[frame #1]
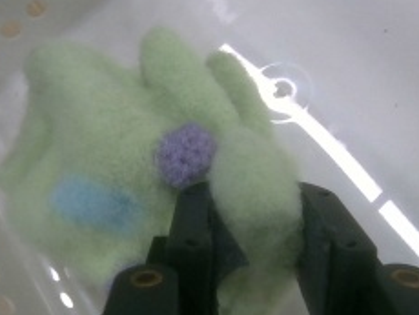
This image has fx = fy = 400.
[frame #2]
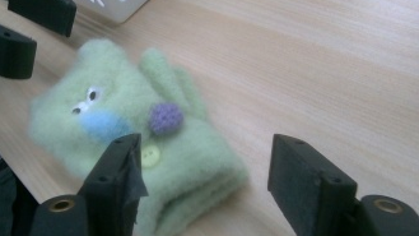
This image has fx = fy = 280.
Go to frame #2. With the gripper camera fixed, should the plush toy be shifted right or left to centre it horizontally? right
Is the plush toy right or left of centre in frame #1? left
